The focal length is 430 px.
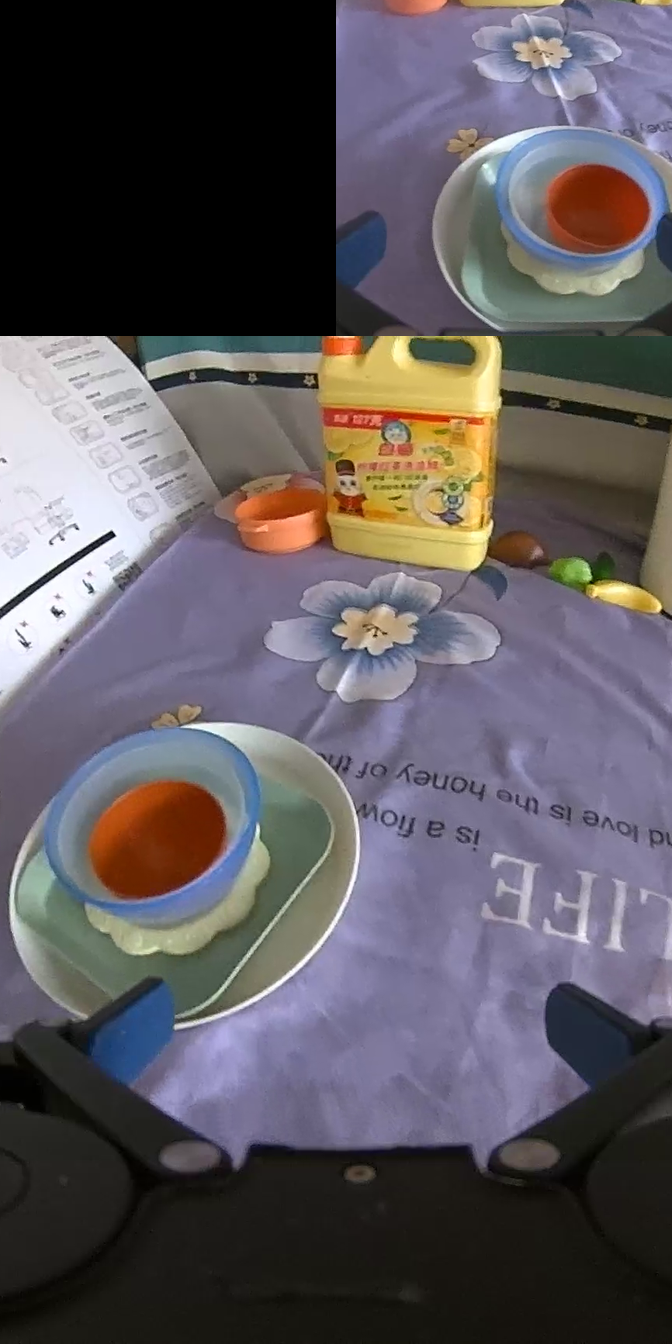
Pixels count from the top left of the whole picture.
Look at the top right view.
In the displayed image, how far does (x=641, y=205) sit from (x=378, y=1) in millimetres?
458

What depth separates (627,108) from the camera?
396 mm

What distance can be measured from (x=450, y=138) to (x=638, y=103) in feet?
0.616

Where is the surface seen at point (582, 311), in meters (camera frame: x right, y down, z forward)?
(0.047, 0.088, 0.244)

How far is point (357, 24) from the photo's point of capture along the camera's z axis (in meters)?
0.496

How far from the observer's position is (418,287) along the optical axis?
0.894 feet

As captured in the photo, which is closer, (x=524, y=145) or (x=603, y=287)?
(x=603, y=287)

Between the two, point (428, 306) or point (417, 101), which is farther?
point (417, 101)

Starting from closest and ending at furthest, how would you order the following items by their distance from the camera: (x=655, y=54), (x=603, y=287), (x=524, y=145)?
(x=603, y=287) < (x=524, y=145) < (x=655, y=54)

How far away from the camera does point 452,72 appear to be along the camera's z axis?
0.433 meters

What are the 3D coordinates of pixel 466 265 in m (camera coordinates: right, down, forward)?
(-0.024, 0.062, 0.261)

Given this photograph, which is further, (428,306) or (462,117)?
(462,117)

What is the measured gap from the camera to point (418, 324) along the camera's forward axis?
10.03 inches

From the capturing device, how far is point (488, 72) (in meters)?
0.433

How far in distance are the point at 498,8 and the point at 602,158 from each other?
1.097 feet

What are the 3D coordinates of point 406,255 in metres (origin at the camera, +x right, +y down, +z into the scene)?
(-0.068, 0.063, 0.290)

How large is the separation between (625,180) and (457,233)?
117mm

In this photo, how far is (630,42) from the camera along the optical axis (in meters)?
0.482

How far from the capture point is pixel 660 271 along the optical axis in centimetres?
26.0

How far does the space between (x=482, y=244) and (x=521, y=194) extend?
0.048m

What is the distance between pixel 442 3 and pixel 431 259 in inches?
14.69

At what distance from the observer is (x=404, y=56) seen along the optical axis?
0.453 meters

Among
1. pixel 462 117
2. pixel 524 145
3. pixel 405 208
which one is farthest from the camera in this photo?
pixel 462 117
